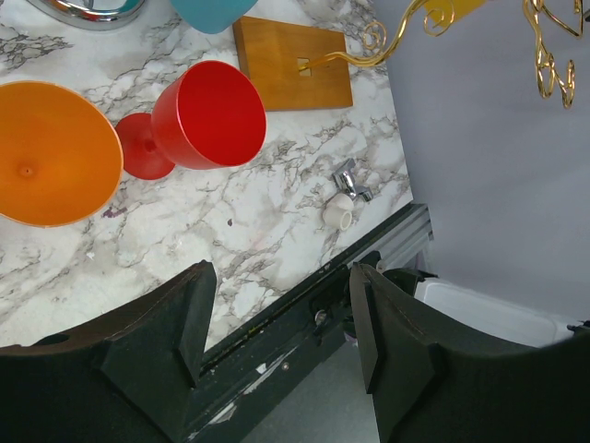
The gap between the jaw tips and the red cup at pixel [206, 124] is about 0.23 meters.
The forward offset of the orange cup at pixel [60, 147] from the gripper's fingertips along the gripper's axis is 0.14 meters.
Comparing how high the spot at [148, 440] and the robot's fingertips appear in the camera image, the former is lower.
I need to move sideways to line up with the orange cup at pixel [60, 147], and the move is 0.17 meters left.
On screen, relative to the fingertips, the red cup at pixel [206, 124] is higher.
